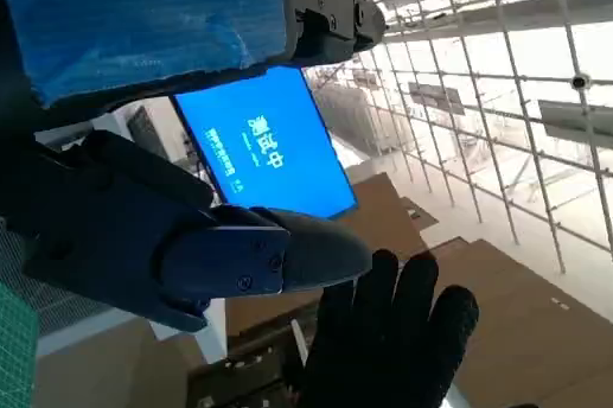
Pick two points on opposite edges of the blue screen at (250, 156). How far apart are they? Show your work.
Real span ≈ 33.5 cm
Opposite edges: (208, 175), (324, 126)
Span in the image = √((324 - 208)² + (175 - 126)²) = 126 px
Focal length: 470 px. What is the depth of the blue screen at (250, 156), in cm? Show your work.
Depth = focal length × real span / span in the image = 470 × 33.5 / 126 = 125.0 cm
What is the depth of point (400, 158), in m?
5.57
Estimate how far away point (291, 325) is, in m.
3.34
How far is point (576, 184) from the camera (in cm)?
337.3
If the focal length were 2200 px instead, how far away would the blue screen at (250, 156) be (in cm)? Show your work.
Depth = focal length × real span / span in the image = 2200 × 33.5 / 126 = 584.9 cm
